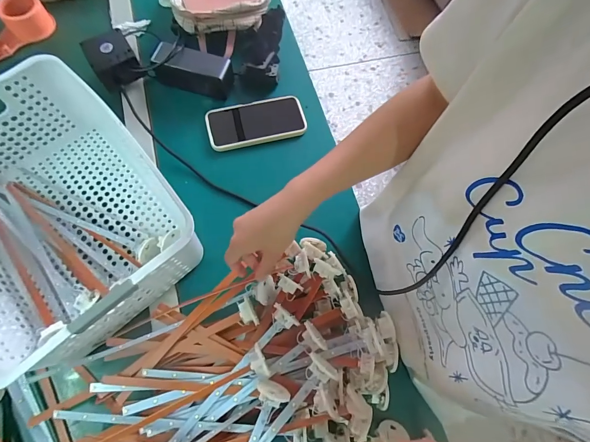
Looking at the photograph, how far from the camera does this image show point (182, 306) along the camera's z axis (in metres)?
0.41

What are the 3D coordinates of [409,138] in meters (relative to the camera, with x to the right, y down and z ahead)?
(0.116, -0.084, 0.324)

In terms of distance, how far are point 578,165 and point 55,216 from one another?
1.940ft

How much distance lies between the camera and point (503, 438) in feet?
1.24

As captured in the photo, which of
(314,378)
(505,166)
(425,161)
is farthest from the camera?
(314,378)

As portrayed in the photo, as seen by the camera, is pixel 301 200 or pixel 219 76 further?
pixel 219 76

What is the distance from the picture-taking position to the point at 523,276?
0.22 meters

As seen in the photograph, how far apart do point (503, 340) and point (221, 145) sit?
457 mm

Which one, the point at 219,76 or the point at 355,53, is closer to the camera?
the point at 219,76

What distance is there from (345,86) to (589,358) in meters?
1.55

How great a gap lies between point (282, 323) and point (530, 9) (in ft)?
1.15

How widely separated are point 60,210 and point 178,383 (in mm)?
317

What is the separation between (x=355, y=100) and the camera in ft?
5.00

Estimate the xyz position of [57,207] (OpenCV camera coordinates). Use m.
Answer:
(-0.358, -0.020, 0.480)

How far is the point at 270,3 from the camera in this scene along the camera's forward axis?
60.0cm

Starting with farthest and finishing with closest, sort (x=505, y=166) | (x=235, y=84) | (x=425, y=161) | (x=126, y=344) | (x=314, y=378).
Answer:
(x=235, y=84) → (x=126, y=344) → (x=314, y=378) → (x=425, y=161) → (x=505, y=166)

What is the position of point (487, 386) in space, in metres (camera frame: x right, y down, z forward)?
(0.161, 0.139, 0.268)

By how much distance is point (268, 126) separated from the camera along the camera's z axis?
0.55 metres

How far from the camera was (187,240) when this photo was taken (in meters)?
0.35

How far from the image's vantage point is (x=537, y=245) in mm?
201

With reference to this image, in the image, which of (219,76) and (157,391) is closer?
(157,391)

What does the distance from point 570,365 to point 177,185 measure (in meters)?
0.50

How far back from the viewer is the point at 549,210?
0.627ft
